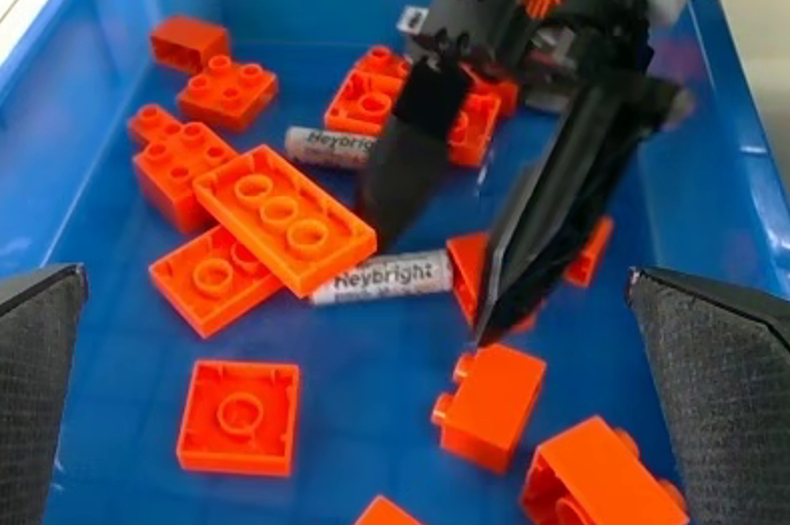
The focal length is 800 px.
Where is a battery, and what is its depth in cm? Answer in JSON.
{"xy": [416, 273], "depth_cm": 24.0}
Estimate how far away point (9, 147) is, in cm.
24.6
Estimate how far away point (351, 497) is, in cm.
20.3
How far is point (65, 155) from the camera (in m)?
0.28
